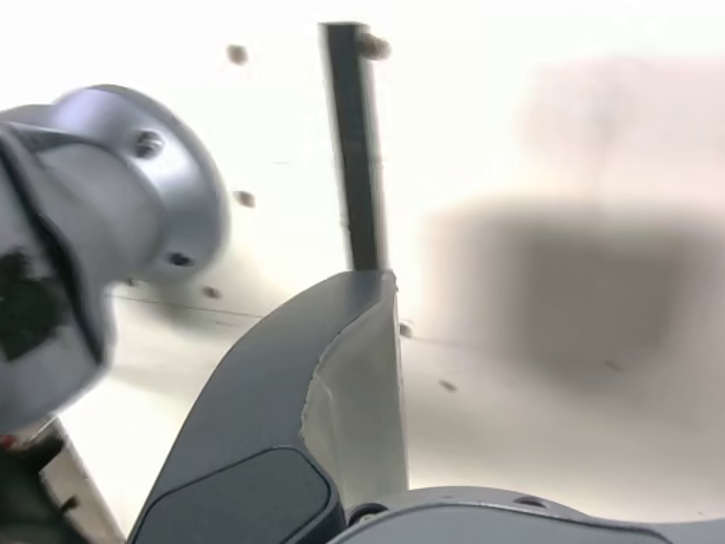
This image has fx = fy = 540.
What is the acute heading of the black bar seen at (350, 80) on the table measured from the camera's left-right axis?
84°
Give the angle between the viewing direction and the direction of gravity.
36°
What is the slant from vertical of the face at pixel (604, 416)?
90°
